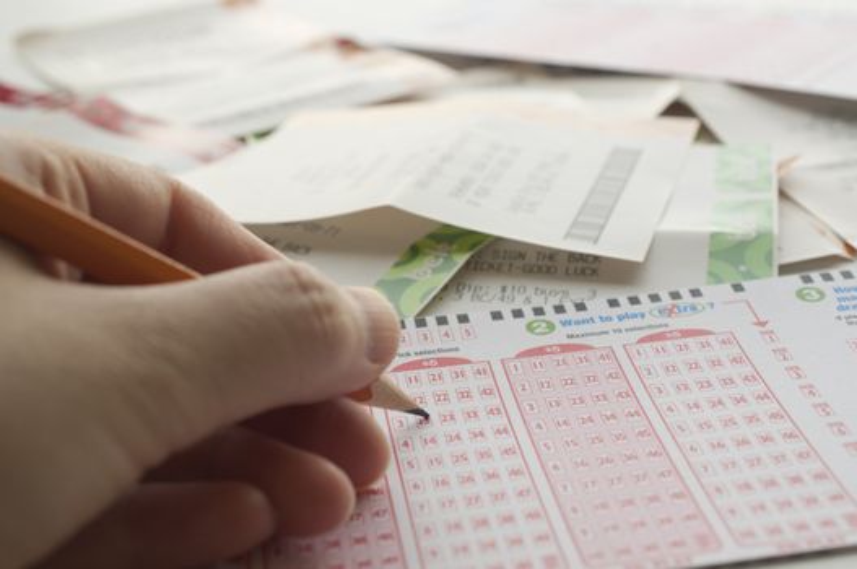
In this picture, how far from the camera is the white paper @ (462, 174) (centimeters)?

Around 45.1 centimeters.

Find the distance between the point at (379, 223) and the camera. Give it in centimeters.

Around 43.6 centimeters.

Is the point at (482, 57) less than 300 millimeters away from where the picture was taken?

Nope.

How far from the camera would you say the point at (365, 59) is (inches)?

Around 23.3 inches.

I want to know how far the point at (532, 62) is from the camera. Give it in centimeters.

Around 58.8 centimeters.

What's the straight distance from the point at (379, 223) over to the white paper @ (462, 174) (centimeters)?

Around 3.0 centimeters.

